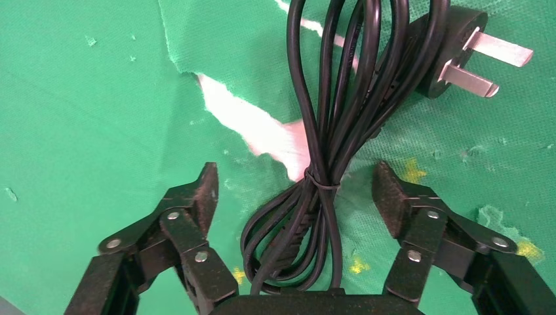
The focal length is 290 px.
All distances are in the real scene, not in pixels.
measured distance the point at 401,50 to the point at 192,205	10.4 cm
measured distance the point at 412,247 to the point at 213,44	14.6 cm
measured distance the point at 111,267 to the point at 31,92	21.1 cm
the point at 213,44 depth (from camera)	16.6 cm
